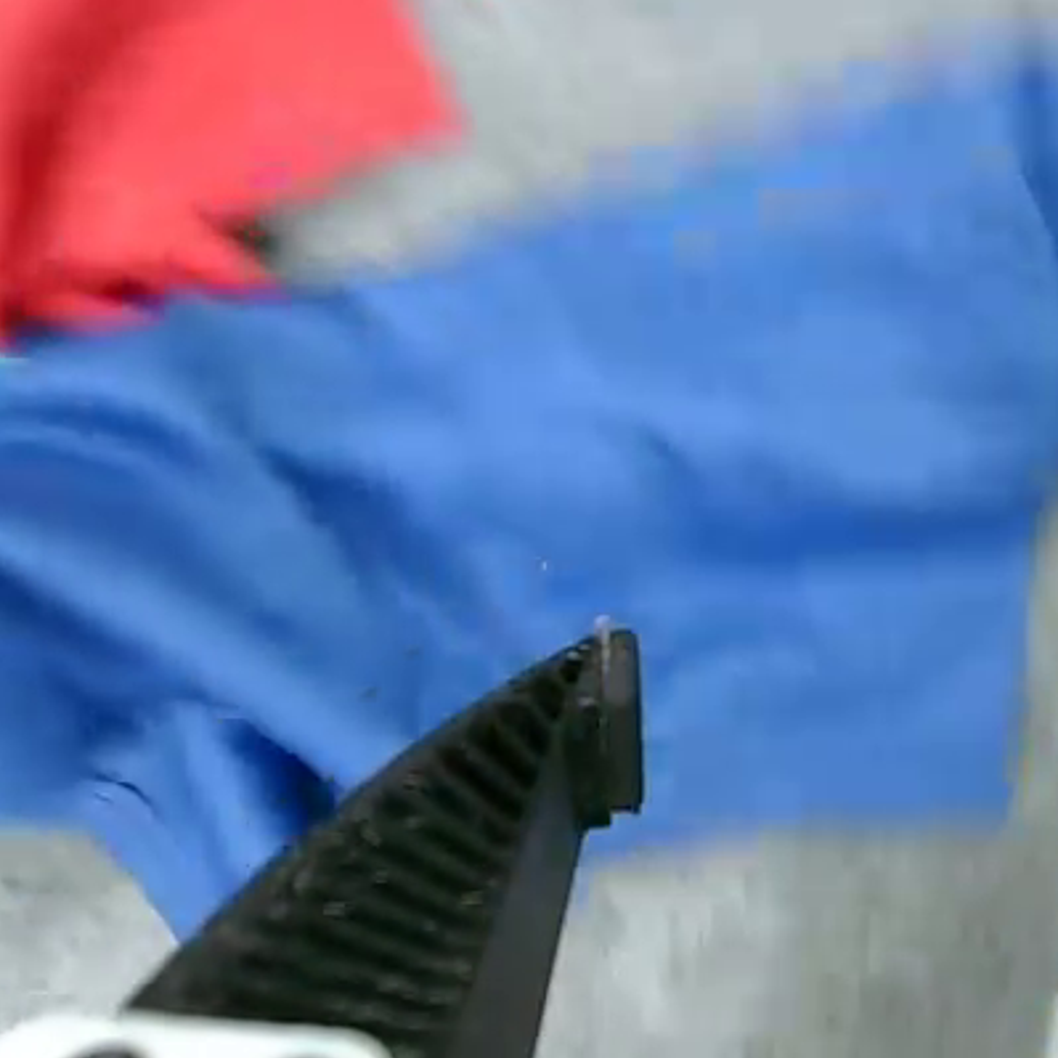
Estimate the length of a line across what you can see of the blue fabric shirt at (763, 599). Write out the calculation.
True size ≈ 14.5 cm
Edges: (632, 186), (835, 823)
Apparent size = √((835 - 632)² + (823 - 186)²) = 669 px
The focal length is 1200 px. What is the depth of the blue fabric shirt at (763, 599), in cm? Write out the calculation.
Depth = focal length × true size / apparent size = 1200 × 14.5 / 669 = 26.0 cm
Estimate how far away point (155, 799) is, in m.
0.259
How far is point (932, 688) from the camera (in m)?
0.264
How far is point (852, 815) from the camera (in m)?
0.267
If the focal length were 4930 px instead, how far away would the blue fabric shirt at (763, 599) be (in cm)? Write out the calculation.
Depth = focal length × true size / apparent size = 4930 × 14.5 / 669 = 106.9 cm
